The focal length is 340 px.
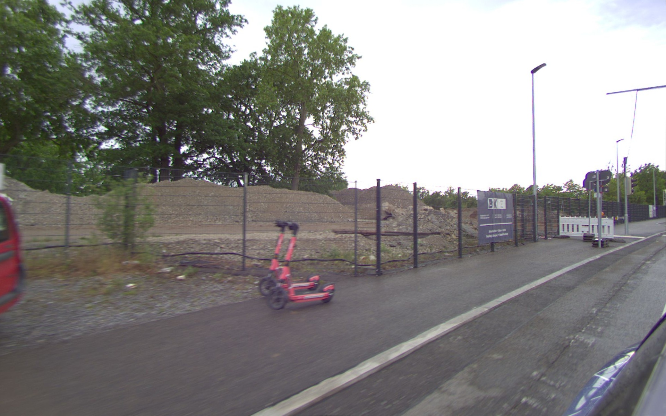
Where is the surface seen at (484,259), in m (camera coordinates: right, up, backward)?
(4.39, -1.50, -9.70)

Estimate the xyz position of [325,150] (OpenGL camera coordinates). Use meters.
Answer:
(-0.33, 5.58, -37.18)

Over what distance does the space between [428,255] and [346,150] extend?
28.4 m

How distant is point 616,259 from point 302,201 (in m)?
20.3

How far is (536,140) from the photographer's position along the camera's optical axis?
16.5 m

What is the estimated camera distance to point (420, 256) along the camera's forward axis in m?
10.2

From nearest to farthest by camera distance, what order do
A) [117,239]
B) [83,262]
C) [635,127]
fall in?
1. [83,262]
2. [117,239]
3. [635,127]

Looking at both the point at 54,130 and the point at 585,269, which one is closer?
the point at 585,269

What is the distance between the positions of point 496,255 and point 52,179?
61.2 metres

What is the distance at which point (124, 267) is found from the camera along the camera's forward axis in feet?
22.2

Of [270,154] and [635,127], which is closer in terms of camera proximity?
[635,127]

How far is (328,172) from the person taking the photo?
39.7m

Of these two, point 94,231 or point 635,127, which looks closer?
point 94,231

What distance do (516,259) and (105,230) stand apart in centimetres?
1048

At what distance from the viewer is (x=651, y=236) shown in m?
17.4

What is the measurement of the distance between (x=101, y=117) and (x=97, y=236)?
3277cm

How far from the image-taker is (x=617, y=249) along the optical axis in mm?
12203

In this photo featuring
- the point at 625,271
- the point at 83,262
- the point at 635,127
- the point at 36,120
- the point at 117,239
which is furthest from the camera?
the point at 36,120

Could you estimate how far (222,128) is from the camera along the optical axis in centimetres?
2896

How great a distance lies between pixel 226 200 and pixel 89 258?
667 inches

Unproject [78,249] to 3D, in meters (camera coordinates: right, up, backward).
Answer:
(-4.81, -0.84, -6.63)

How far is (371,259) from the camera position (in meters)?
8.96

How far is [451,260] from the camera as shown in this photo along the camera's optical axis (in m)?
9.63
